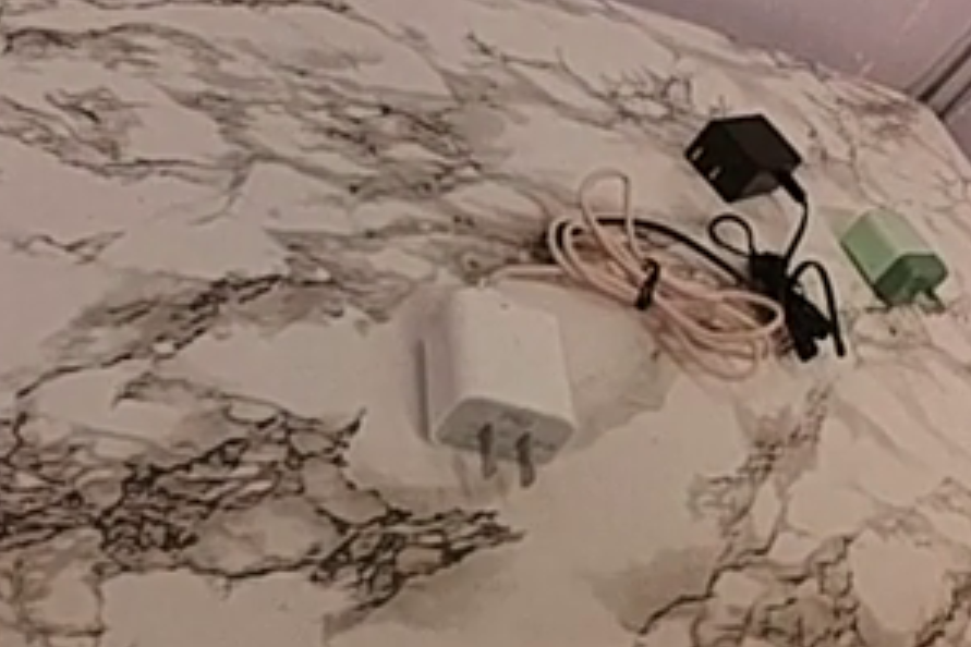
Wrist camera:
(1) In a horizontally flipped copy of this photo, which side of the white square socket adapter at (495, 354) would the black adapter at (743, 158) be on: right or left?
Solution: Left.
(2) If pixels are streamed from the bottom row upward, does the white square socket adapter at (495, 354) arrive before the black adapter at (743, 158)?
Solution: Yes.
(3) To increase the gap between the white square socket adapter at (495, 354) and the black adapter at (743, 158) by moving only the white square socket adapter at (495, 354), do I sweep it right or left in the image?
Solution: Left.
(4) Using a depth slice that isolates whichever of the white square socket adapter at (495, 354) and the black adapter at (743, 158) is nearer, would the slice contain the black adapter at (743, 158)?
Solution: No.
